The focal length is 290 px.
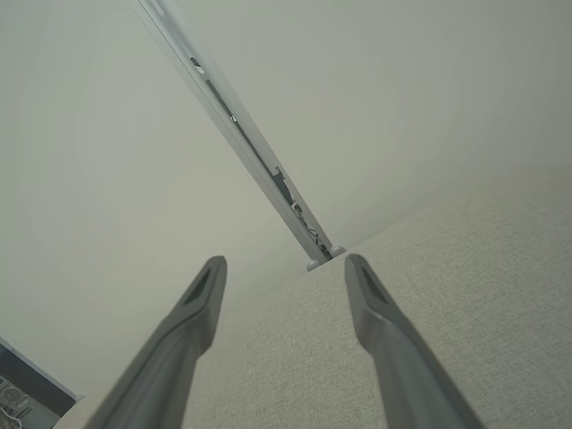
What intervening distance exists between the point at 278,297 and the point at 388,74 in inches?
20.40

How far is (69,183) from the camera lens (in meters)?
0.726

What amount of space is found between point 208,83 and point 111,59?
0.686 ft

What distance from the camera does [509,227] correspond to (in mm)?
322

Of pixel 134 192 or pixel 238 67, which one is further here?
pixel 134 192

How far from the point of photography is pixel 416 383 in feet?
0.205

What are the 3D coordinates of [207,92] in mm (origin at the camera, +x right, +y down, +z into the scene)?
(-175, -270, 669)

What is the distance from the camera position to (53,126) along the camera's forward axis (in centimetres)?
68.3

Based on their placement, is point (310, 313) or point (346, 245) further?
point (346, 245)

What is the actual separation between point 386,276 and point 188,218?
1.808ft

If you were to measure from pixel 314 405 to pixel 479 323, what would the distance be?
0.529 feet

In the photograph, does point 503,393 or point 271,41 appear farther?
point 271,41

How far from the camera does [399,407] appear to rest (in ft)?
0.207

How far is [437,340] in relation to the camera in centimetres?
24.8

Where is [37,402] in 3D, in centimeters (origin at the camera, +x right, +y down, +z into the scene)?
(-126.2, 95.1, 135.1)

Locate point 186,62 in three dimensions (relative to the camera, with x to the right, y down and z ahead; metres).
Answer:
(-0.213, -0.325, 0.648)

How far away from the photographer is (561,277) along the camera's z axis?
237 mm

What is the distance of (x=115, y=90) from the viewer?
663 millimetres

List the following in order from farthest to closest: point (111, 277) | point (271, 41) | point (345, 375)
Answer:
point (111, 277), point (271, 41), point (345, 375)

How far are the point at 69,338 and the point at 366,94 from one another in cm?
109.7

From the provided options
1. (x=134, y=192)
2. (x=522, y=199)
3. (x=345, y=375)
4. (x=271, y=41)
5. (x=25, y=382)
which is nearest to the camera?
(x=345, y=375)

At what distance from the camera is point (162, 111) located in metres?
0.678

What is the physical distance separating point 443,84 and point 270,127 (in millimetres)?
383
